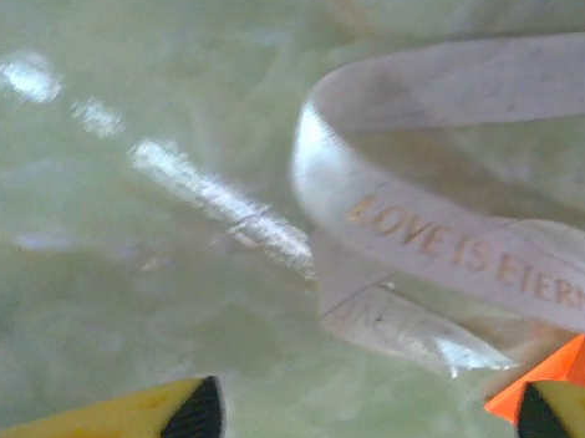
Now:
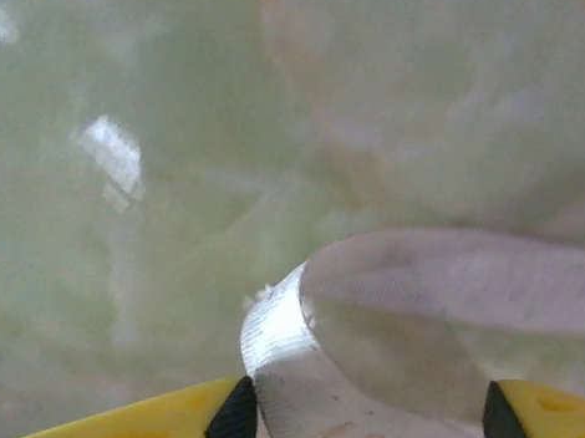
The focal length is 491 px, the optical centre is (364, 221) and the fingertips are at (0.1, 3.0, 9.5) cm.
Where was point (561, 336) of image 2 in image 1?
[547, 123]
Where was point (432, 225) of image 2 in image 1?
[409, 46]
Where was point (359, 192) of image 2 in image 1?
[347, 28]
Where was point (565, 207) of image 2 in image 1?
[511, 3]
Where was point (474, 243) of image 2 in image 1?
[447, 53]
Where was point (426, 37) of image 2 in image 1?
out of view
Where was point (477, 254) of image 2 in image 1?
[452, 63]
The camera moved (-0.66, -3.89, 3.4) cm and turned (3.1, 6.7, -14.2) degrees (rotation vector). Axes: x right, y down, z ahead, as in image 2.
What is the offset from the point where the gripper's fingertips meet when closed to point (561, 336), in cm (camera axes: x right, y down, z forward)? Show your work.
Same point in image 1: (547, 123)
Lens distortion: small
With the camera's turn undone = (547, 123) rotated by (-3.1, -6.7, 14.2) degrees = (498, 192)
Shift in y = 192 - 336 = -144 px
Pixels from centre = 192 - 221 = -29 px
Depth = (focal length * move down - pixels from centre * move ahead) / shift = (491 * (-3.89) - (-29) * 3.4) / (-144) = (-1909.99 - (-98.6)) / (-144) = -1811.39 / (-144) = 12.6 cm
Right of the camera = (x - centre x) * depth / focal length = (561 - 364) * 12.6 / 491 = 5.1 cm
Down from the camera = (y - centre y) * depth / focal length = (336 - 221) * 12.6 / 491 = 3.0 cm
From the fingertips = (right, down, depth) - fingertips = (5.1, 3.0, 12.6) - (0.1, 3.0, 9.5) = (5.0, 0.0, 3.1) cm
Between the fingers? no
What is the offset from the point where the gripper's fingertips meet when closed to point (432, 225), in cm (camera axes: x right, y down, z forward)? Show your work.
Same point in image 1: (409, 46)
Lens distortion: small
With the camera's turn undone = (409, 46) rotated by (-3.1, -6.7, 14.2) degrees = (389, 85)
Shift in y = 85 - 225 = -140 px
Pixels from centre = 85 - 221 = -136 px
Depth = (focal length * move down - pixels from centre * move ahead) / shift = (491 * (-3.89) - (-136) * 3.4) / (-140) = (-1909.99 - (-462.4)) / (-140) = -1447.59 / (-140) = 10.3 cm
Right of the camera = (x - centre x) * depth / focal length = (432 - 364) * 10.3 / 491 = 1.4 cm
Down from the camera = (y - centre y) * depth / focal length = (225 - 221) * 10.3 / 491 = 0.1 cm
From the fingertips = (right, down, depth) - fingertips = (1.4, 0.1, 10.3) - (0.1, 3.0, 9.5) = (1.3, -2.9, 0.8) cm
Between the fingers? no
